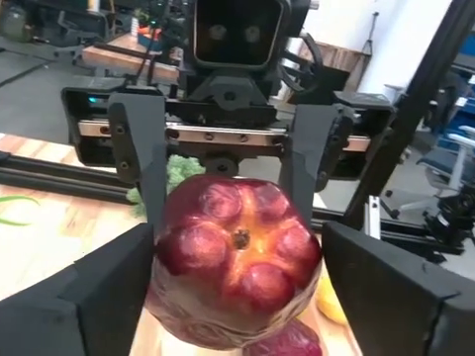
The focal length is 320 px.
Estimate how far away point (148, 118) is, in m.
0.162
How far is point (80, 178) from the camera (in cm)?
61.2
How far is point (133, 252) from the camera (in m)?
0.083
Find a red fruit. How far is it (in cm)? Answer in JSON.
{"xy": [237, 260], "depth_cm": 9.8}
